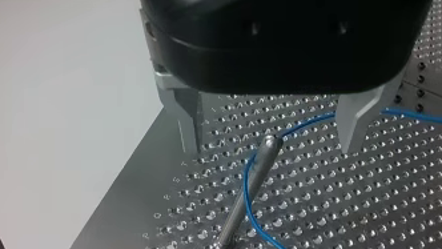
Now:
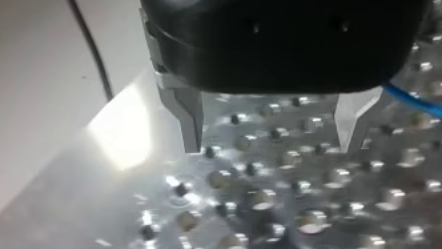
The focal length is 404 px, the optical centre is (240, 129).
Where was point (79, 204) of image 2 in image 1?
out of view
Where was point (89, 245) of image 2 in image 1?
out of view
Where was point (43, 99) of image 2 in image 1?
out of view
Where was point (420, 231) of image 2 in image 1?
out of view
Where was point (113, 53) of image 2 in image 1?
out of view
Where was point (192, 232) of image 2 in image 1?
out of view
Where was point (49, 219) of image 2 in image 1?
out of view
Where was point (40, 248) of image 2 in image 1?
out of view
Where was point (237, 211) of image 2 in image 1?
out of view
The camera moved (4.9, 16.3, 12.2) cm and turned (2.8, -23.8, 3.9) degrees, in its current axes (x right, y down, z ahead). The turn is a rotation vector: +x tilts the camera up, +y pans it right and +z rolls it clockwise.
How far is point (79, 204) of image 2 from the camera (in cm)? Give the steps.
In image 1: out of view, so can't triangulate
Depth by eye ≈ 16.1 cm
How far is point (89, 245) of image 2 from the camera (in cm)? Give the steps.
In image 1: out of view, so can't triangulate
Depth by eye ≈ 14.8 cm
